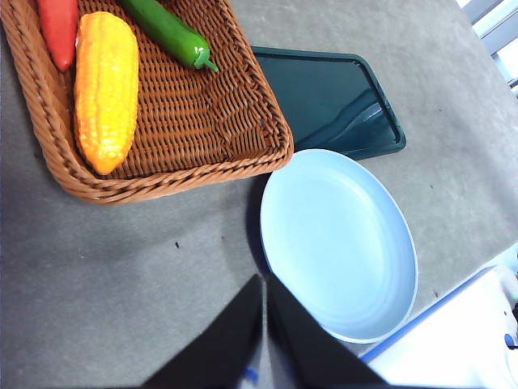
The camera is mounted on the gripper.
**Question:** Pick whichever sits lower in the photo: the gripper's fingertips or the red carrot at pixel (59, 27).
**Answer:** The gripper's fingertips.

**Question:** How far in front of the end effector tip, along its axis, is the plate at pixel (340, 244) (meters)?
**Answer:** ~0.249m.

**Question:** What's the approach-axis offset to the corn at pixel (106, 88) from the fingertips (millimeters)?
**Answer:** ~171mm.

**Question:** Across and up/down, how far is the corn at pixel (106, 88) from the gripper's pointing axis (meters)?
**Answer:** Left: 0.115m; up: 0.049m.

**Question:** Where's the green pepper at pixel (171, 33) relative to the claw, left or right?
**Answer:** Left.

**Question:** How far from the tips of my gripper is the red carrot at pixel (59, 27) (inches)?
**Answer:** ~11.2in.

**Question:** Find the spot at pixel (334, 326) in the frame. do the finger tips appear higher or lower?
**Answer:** Higher.

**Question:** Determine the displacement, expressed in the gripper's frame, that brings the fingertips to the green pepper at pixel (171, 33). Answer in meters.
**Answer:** Left: 0.089m; up: 0.091m; forward: 0.273m.

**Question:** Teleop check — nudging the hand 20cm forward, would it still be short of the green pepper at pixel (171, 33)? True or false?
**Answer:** True.

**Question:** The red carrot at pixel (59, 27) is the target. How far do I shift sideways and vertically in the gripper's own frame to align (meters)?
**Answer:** Left: 0.164m; up: 0.093m.

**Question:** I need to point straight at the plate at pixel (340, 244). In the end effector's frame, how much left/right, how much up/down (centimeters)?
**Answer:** Right: 8.0cm; down: 11.9cm.

